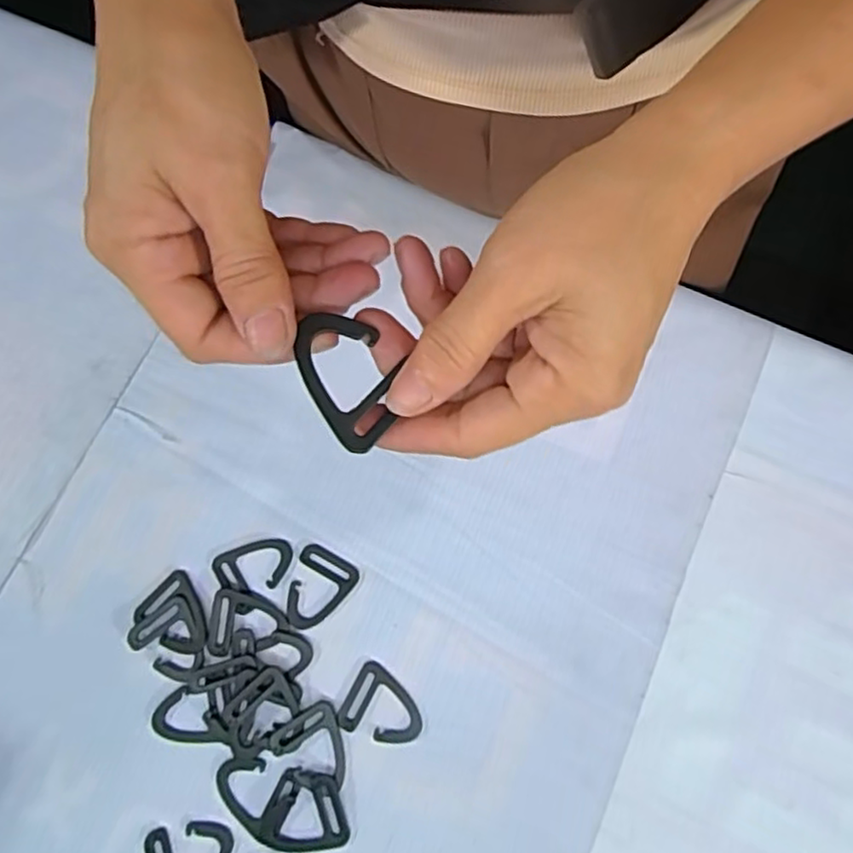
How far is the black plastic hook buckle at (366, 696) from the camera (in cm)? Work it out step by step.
Edges: (348, 691), (422, 730)
True size ≈ 4.6 cm
Size in the image = √((422 − 348)² + (730 − 691)²) = 84 px
Focal length ≈ 670 px
Depth = focal length × true size ÷ size in the image = 670 × 4.6 ÷ 84 = 36.7 cm
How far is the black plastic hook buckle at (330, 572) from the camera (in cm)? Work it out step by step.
Edges: (336, 555), (293, 626)
True size ≈ 4.8 cm
Size in the image = √((336 − 293)² + (626 − 555)²) = 83 px
Depth = focal length × true size ÷ size in the image = 670 × 4.8 ÷ 83 = 38.7 cm
